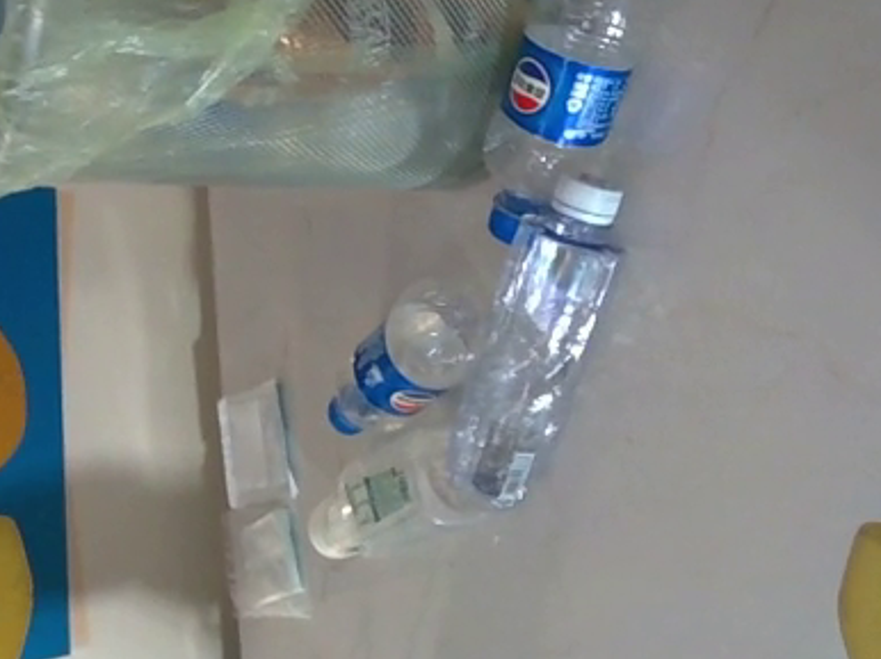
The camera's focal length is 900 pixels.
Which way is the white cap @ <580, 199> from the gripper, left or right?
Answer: right
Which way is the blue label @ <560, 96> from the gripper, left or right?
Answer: right
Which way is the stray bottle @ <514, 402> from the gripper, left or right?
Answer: right
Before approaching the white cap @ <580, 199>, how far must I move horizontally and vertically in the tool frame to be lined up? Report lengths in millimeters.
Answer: 71 to the right and 102 down
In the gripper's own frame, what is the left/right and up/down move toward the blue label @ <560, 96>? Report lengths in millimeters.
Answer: 61 to the right and 57 down
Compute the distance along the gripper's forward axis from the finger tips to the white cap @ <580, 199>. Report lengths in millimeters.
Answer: 326
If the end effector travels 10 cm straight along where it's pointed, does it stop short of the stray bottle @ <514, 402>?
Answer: yes
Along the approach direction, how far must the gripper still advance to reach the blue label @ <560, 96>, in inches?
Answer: 13.6
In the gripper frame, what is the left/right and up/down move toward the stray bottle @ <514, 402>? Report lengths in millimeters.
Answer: 42 to the right and 202 down
